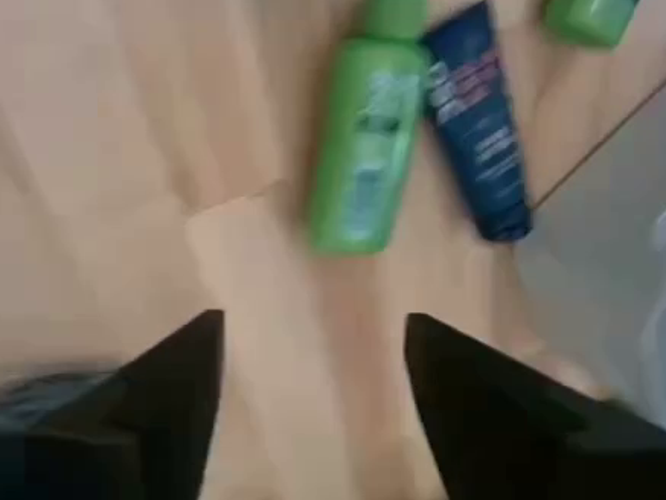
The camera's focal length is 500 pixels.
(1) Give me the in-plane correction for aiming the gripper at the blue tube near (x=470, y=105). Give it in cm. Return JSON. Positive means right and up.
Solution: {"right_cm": 7, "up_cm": 4}
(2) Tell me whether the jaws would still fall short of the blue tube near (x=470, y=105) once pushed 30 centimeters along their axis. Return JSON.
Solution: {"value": false}
